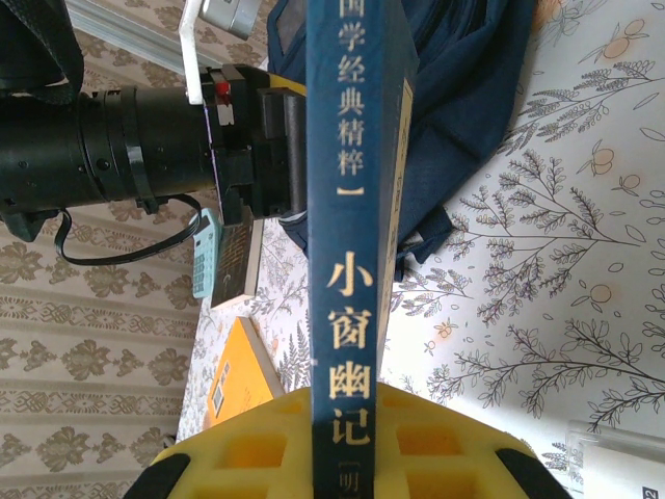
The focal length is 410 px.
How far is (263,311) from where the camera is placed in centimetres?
50.3

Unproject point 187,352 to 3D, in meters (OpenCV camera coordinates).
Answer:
(-0.287, 0.200, 0.781)

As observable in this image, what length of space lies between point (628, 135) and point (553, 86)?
5.9 cm

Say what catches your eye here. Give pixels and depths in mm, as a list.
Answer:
- bag (467, 73): 255 mm

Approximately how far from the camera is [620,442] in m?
0.171

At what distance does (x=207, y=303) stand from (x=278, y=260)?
272 mm

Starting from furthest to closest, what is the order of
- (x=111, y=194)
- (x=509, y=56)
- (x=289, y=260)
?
(x=289, y=260)
(x=509, y=56)
(x=111, y=194)

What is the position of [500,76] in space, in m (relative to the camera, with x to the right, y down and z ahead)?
(0.103, -0.108, 0.252)

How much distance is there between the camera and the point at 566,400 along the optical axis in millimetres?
192

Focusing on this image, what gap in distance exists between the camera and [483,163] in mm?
268

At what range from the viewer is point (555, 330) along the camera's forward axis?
0.205 metres

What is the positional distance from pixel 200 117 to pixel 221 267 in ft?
1.503

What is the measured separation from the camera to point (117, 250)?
2.401ft

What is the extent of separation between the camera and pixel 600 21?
8.75 inches

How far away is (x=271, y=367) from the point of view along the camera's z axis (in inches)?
17.63

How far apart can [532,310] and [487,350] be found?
3.6cm

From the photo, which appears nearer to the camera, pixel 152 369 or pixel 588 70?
pixel 588 70

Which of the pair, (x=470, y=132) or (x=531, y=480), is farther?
(x=470, y=132)
